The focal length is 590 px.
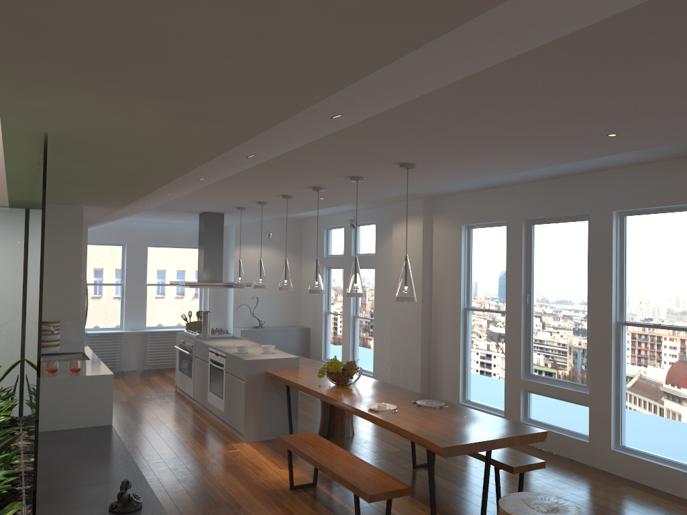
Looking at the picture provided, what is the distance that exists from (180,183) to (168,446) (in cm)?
300

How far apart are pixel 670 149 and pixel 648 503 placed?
2.71 metres

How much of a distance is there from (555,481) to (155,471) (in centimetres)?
339

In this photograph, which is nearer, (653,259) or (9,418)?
(9,418)

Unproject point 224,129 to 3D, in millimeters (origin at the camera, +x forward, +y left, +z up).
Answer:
(2243, 449, 482)

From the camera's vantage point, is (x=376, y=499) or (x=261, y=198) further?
(x=261, y=198)

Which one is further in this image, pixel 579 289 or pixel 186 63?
pixel 579 289

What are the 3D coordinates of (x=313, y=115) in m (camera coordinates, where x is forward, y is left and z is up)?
(2.17, 0.11, 0.52)

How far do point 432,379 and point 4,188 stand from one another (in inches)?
205

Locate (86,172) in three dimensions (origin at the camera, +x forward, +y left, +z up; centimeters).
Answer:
(332, 144, 47)

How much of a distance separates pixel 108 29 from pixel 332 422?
5.45 m

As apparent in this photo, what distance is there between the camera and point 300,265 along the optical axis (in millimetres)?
11080

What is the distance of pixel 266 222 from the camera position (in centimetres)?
1077

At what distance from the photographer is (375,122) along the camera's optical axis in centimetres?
311

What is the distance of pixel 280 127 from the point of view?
2.29 metres

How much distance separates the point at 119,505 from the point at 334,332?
22.4 ft

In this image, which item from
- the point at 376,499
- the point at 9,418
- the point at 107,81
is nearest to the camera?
the point at 107,81

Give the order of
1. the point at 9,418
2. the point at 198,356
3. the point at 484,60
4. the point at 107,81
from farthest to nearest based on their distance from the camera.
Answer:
the point at 198,356, the point at 9,418, the point at 484,60, the point at 107,81

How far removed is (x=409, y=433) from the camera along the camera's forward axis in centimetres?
389

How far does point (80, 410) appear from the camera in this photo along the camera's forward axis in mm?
5067

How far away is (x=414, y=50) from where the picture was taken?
1413 mm

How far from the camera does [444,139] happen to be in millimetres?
3487

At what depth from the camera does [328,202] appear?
677 cm
